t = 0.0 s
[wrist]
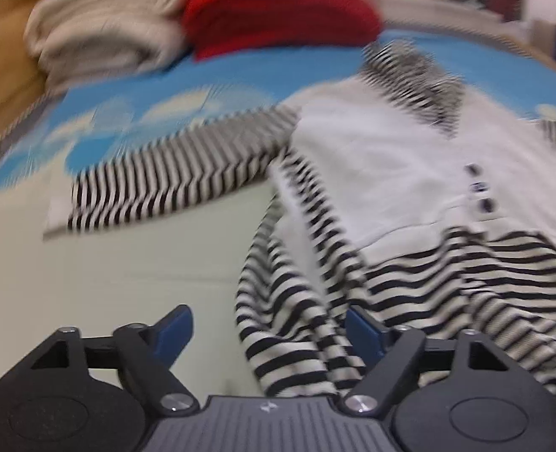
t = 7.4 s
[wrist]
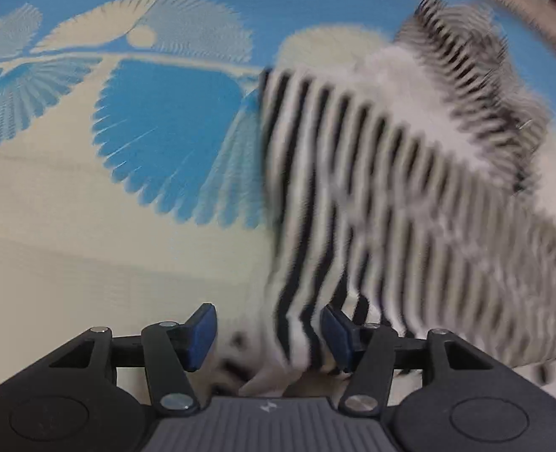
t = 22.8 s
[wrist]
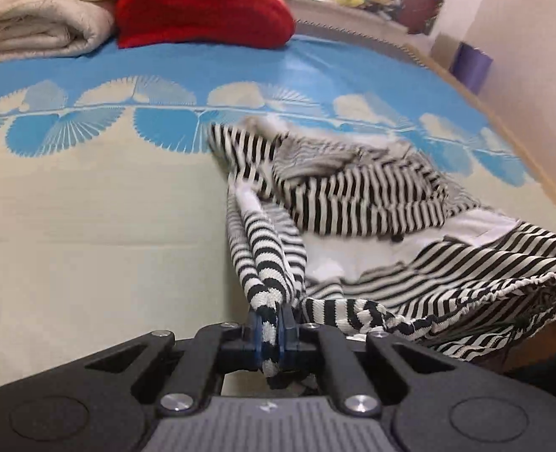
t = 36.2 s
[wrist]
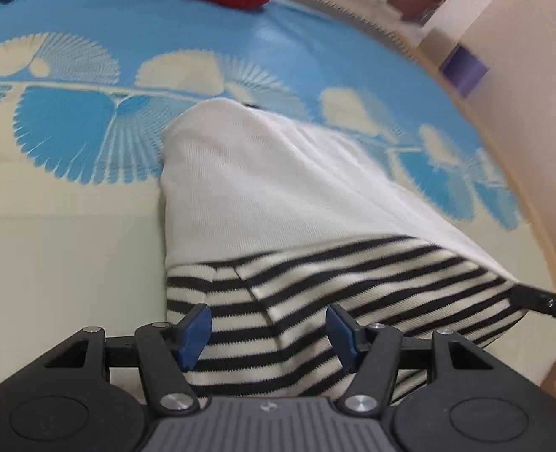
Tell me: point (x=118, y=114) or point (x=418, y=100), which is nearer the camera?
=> point (x=118, y=114)
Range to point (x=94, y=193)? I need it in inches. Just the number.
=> 10.1
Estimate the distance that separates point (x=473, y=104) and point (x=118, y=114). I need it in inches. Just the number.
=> 64.7
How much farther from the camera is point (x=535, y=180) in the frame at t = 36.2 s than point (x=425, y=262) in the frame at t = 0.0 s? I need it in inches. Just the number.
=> 31.7
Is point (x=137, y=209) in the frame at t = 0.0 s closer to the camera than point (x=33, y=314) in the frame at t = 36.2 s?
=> No
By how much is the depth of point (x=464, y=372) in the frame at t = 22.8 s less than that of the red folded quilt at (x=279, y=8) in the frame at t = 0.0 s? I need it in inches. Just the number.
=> 27.1
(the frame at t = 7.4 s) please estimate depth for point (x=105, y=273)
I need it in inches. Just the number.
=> 7.4
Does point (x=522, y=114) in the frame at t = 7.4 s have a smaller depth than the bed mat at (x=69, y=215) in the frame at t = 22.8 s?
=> Yes
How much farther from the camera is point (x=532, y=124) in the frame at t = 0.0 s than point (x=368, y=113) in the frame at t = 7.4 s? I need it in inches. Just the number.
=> 8.1
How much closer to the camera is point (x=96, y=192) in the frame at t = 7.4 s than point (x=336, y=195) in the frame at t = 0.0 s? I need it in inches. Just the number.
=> 5.5
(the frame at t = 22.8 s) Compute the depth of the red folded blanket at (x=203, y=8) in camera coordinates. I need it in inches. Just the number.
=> 30.1
